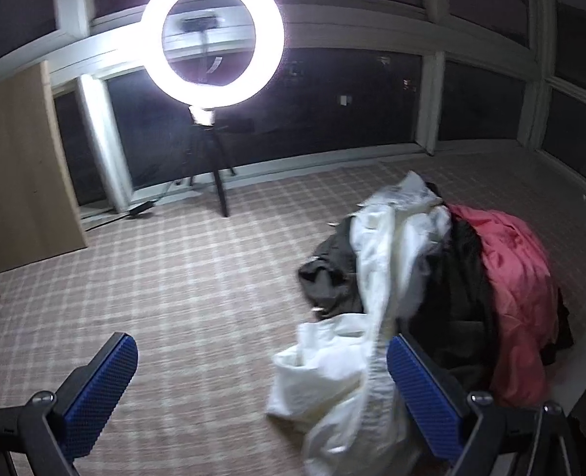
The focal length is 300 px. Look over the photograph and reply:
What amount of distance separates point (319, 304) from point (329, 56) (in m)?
0.572

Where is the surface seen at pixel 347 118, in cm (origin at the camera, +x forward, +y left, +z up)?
(74.6, -14.8, 31.5)

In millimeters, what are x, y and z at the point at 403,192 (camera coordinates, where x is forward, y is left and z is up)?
(517, -201, 83)

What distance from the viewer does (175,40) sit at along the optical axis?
0.423 metres

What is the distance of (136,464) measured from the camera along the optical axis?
0.732ft

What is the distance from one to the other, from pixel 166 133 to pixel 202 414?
0.590 m

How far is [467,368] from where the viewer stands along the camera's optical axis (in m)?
0.243

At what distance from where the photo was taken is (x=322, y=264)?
0.434m

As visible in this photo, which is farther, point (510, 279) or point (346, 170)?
point (346, 170)

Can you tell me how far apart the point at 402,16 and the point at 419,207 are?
1.742ft

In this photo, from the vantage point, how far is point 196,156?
0.672 metres

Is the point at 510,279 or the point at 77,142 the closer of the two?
the point at 510,279

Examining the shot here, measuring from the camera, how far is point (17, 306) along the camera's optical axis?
1.249 ft

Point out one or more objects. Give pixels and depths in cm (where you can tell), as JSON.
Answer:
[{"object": "ring light", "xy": [214, 37]}, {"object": "plaid rug", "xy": [182, 313], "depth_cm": 40.0}, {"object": "white garment", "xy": [338, 386], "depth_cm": 25.1}]

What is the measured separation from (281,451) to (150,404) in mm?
162

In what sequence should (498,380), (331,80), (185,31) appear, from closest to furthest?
(498,380)
(185,31)
(331,80)

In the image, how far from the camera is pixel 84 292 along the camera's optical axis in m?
0.424

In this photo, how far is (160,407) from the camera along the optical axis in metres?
0.284
